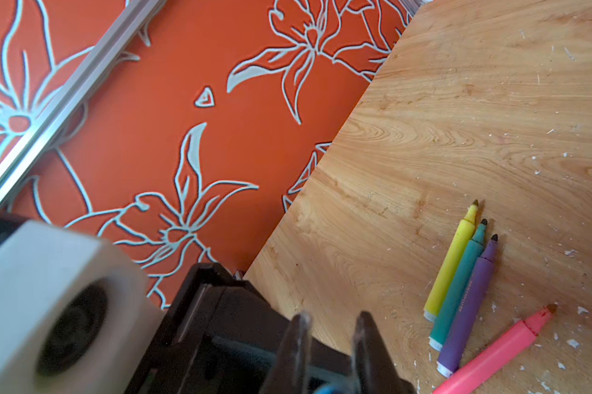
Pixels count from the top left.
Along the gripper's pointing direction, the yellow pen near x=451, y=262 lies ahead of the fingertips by 164 mm.
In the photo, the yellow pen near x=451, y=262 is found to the right of the gripper.
